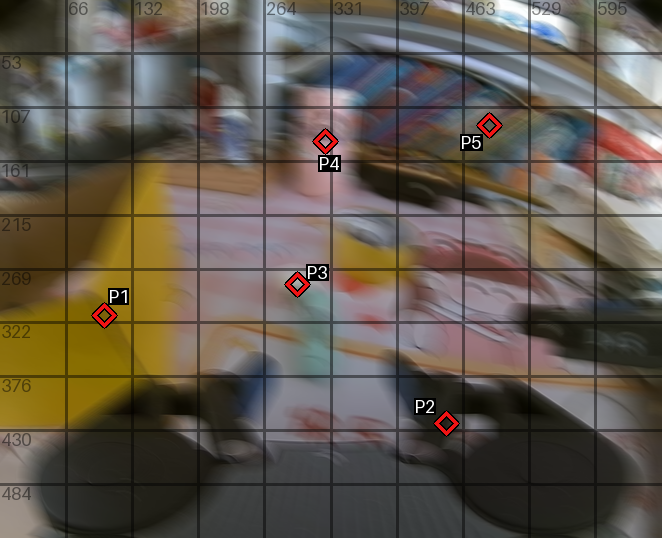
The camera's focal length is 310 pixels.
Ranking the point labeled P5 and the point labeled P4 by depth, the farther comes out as the point labeled P5.
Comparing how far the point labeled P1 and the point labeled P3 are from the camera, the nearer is the point labeled P1.
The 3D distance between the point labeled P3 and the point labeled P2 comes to 0.21 meters.
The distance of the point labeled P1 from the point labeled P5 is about 0.64 meters.
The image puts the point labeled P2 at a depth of 0.07 meters.
